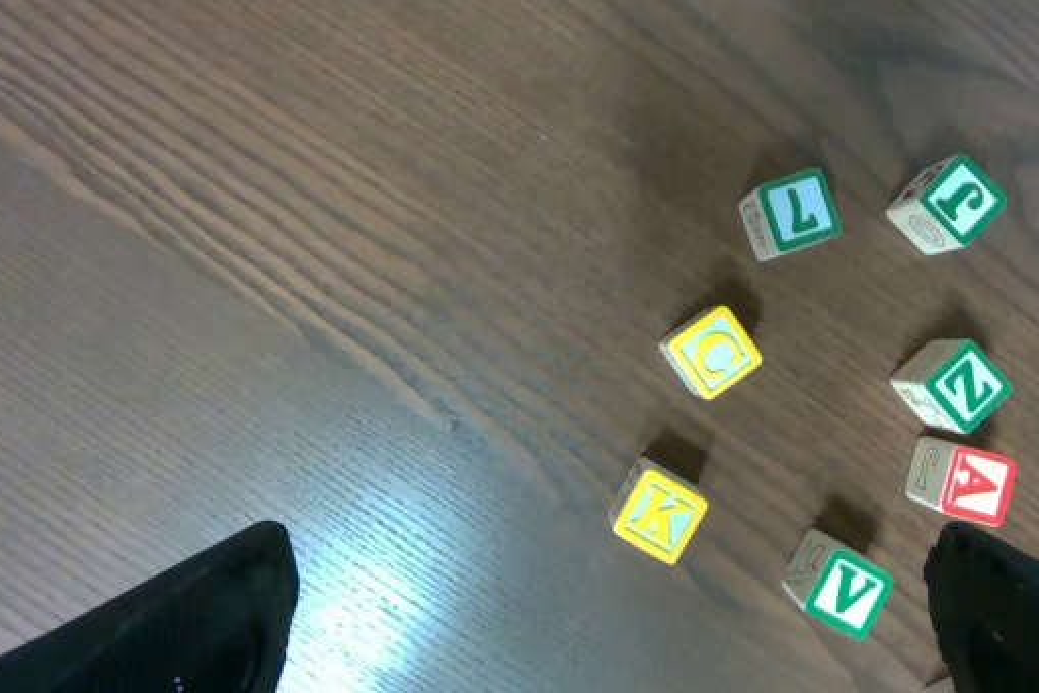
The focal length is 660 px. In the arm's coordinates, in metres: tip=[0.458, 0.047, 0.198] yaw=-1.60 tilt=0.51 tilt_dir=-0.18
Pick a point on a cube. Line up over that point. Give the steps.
Cube: pixel (961, 483)
Going straight down, the gripper lands at: (566, 426)
Gap right in the picture ≈ 0.168 m
Gap up in the picture ≈ -0.021 m
Picture right, in the arm's axes = (cos(yaw), sin(yaw)) = (cos(-1.60), sin(-1.60)) = (-0.029, -1.000)
Picture up, in the arm's axes = (-sin(yaw), cos(yaw)) = (1.000, -0.029)
Move = gap right × picture right + gap up × picture up = 0.168 × (-0.029, -1.000) + (-0.021) × (1.000, -0.029) = (-0.026, -0.167) m
Goal = tip + move = (0.458, 0.047) + (-0.026, -0.167) = (0.432, -0.120) m
Length of the move = √((-0.026)² + (-0.167)²) = 0.169 m
Lined up before moving (within 0.02 m)? 0.169 ≥ 0.02, so no
